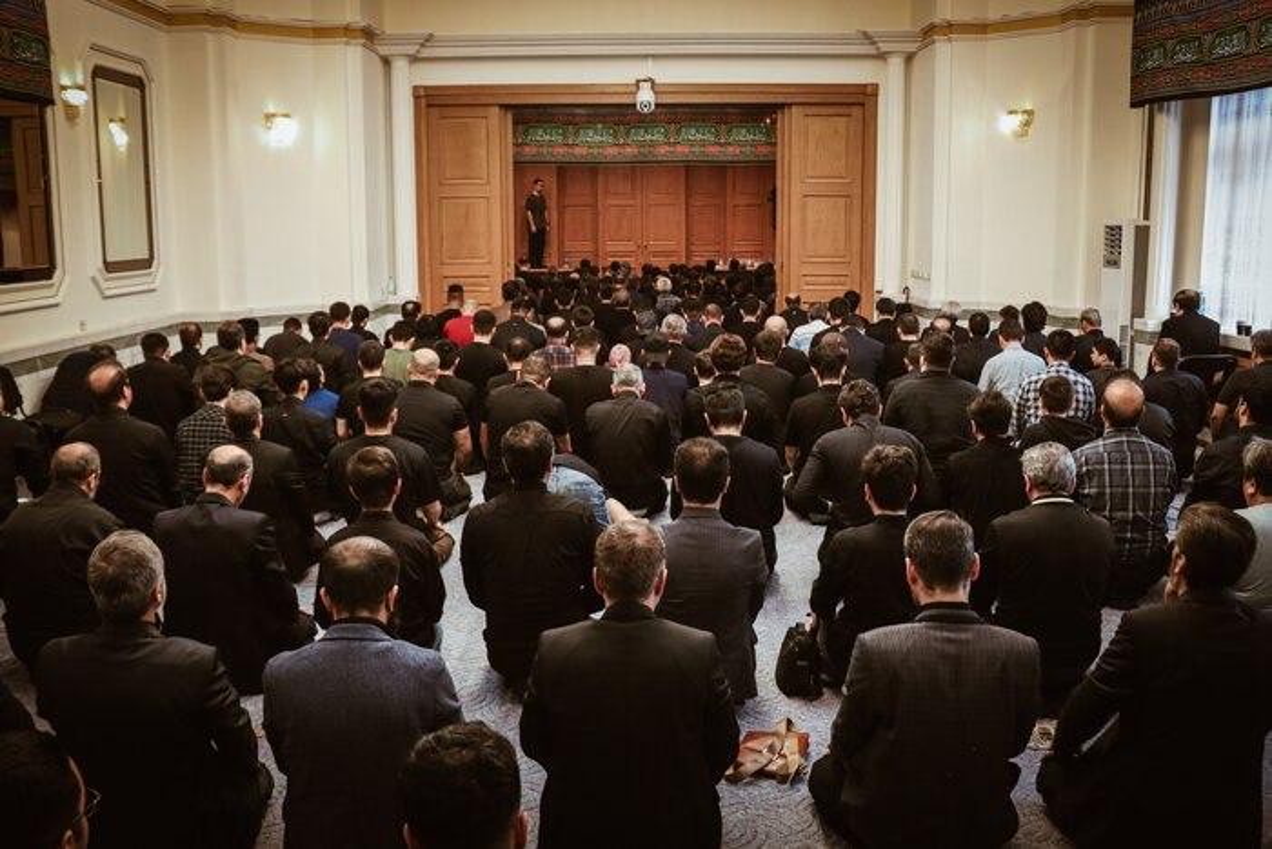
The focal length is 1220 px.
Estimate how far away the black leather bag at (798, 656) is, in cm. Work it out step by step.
Opposite edges: (796, 621), (802, 699)
Real size ≈ 32.2 cm
Apparent size = √((802 - 796)² + (699 - 621)²) = 78 px
Distance = focal length × real size / apparent size = 1220 × 32.2 / 78 = 503.6 cm
